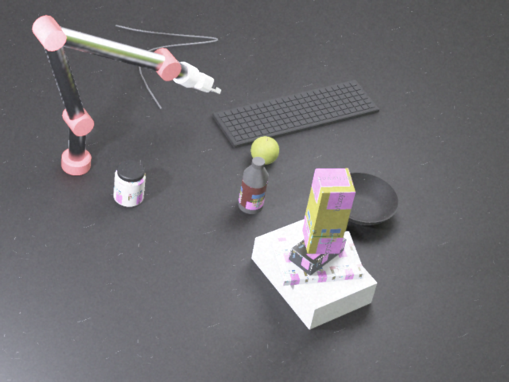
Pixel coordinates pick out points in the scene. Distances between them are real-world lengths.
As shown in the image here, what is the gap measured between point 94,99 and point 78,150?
0.29 metres

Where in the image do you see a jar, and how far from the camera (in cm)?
(130,183), 298.9 cm

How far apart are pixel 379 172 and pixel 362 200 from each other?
124 mm

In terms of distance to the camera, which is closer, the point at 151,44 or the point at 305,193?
the point at 305,193

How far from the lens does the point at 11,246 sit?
2.91 m

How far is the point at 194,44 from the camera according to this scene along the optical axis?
11.553ft

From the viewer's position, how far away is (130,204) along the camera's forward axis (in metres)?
3.03

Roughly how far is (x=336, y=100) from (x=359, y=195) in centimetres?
34.7

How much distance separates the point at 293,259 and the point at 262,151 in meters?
0.40

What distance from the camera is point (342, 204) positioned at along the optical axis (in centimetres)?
273.6

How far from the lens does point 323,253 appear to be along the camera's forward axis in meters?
2.84

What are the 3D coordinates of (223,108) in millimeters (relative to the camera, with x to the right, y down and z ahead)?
(-80, -215, 3346)

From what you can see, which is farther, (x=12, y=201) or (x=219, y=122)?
(x=219, y=122)

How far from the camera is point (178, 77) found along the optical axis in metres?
3.04

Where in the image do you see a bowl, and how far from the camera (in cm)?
(372,200), 316.4 cm

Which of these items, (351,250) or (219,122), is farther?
(219,122)

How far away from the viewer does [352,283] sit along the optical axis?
2.87m

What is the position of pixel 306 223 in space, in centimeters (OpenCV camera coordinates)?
(11.6, 7.2, 284.0)

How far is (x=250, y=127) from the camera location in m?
3.28
